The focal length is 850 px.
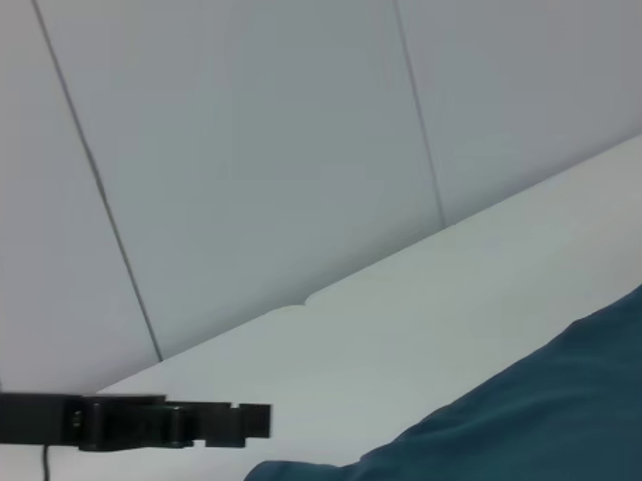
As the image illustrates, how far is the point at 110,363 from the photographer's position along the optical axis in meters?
0.90

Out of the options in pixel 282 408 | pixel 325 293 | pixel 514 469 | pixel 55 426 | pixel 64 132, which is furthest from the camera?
pixel 325 293

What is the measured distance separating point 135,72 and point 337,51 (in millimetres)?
228

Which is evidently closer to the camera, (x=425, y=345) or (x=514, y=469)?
(x=514, y=469)

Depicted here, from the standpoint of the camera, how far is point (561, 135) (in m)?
1.12

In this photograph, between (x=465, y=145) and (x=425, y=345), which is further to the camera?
(x=465, y=145)

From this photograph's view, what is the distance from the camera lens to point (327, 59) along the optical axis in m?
0.94

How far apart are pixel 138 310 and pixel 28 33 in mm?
299

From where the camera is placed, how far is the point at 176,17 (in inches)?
33.63

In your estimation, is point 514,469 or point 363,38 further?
point 363,38

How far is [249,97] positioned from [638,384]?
1.632ft

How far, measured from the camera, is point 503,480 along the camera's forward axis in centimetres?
53.0

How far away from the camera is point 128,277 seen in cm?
88.8

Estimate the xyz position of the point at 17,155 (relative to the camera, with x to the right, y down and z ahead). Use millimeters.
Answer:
(-290, -81, 809)

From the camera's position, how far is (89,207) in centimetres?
85.2

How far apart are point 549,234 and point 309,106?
11.51 inches

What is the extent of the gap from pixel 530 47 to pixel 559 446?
25.25 inches

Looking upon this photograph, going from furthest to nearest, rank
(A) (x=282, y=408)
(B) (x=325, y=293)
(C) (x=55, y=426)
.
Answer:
(B) (x=325, y=293)
(A) (x=282, y=408)
(C) (x=55, y=426)

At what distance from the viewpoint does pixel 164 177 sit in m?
0.88

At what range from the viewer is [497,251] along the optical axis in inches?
35.99

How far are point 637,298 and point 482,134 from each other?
401mm

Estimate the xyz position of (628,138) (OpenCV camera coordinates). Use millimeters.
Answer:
(409, -136, 1168)

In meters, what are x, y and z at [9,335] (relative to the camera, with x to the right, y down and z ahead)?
(-0.310, 0.095, 0.839)
